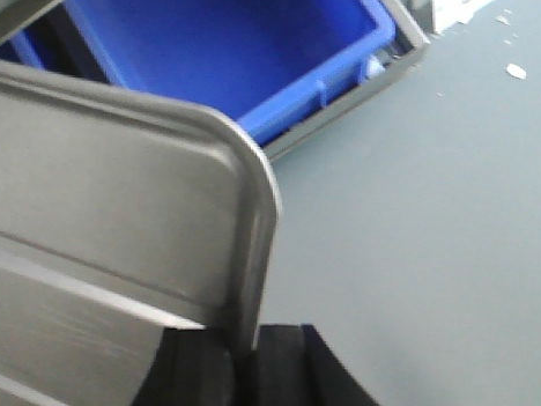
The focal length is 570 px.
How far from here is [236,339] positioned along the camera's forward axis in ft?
0.35

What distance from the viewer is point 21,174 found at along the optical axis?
0.451 feet

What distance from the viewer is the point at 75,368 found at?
0.472ft

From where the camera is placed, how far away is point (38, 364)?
0.14 metres

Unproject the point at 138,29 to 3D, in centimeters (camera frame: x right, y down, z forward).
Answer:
(-23.0, -30.1, 98.4)

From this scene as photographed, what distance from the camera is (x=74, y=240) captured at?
0.14 metres

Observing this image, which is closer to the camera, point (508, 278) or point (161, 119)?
point (161, 119)

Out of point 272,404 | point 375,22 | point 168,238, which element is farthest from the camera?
point 375,22

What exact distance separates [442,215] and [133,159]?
91.5 cm

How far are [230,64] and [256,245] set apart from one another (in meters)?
0.87

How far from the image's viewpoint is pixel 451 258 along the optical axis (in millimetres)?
977

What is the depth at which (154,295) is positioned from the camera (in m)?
0.13

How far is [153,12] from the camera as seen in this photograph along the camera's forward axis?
975mm

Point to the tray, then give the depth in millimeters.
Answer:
(60, 194), 136 millimeters

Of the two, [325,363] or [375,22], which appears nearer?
[325,363]

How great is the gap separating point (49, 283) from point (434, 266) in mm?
904

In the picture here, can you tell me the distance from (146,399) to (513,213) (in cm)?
99.4

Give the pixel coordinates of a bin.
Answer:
(222, 22)

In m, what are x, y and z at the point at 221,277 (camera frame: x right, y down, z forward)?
(-0.011, 0.016, 0.124)
